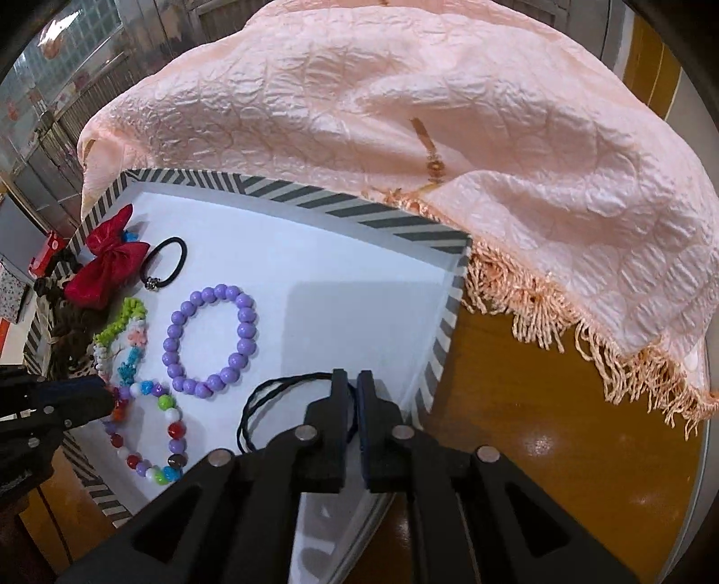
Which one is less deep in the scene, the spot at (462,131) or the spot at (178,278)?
the spot at (462,131)
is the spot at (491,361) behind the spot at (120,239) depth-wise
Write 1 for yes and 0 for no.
0
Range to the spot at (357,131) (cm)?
15.5 centimeters
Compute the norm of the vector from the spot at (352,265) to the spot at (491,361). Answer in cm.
9.8 centimeters
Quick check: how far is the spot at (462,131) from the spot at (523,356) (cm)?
14.3 centimeters
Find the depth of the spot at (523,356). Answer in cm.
13.7 centimeters
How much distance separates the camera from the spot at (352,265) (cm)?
16.0 centimeters
